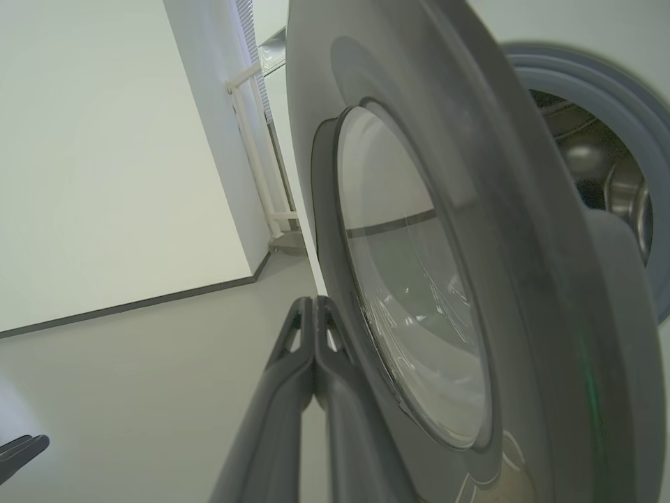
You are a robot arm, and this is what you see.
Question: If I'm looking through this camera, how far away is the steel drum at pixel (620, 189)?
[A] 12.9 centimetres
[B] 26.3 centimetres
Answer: B

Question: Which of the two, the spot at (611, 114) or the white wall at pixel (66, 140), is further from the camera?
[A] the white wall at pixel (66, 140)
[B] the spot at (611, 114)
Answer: A

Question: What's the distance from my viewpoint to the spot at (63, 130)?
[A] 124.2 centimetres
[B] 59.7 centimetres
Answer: A

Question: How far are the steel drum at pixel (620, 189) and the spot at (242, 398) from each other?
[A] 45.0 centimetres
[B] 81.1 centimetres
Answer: B

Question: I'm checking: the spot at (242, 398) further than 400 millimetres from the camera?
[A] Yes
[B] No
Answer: A

